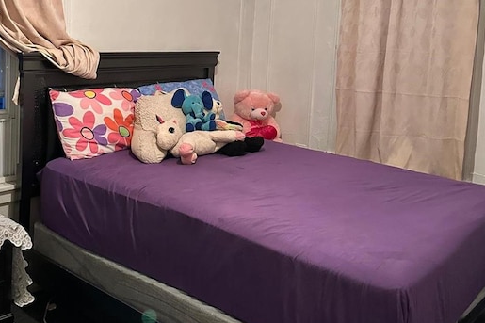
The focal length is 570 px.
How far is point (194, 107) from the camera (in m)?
3.49
